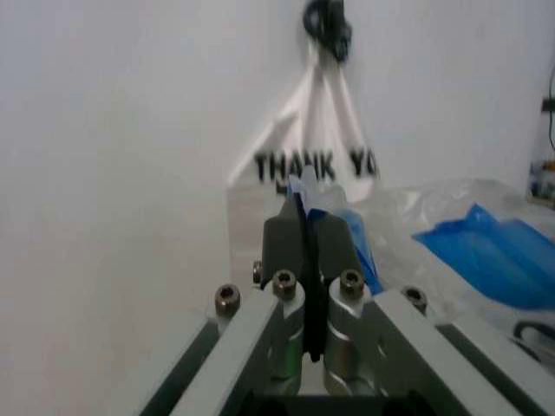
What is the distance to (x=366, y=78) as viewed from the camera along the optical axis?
0.469 meters

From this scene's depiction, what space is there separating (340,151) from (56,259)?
429 mm

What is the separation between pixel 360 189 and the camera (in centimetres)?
44.4

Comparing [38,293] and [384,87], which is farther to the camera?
[384,87]

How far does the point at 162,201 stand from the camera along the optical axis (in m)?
0.412

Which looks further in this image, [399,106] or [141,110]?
[399,106]

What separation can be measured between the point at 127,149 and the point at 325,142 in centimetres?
28.9

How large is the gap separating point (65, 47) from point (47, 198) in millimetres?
149

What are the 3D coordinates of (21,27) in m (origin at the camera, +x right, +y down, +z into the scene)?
(-0.306, -0.165, 0.332)

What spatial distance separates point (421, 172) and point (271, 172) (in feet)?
0.992

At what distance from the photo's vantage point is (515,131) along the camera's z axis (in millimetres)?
582

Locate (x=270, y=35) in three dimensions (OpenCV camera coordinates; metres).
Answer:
(-0.008, -0.195, 0.413)

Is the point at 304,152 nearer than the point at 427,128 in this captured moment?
Yes

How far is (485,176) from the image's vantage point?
22.52 inches

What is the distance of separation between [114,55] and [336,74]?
313 mm

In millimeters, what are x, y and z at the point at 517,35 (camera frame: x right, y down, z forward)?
(470, -256, 542)

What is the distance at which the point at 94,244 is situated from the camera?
1.301 feet

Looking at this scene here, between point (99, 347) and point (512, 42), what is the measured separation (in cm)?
84.3

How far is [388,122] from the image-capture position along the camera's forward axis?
49.5cm

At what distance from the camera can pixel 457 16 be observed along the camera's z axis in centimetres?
49.7

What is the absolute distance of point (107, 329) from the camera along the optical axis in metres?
0.423
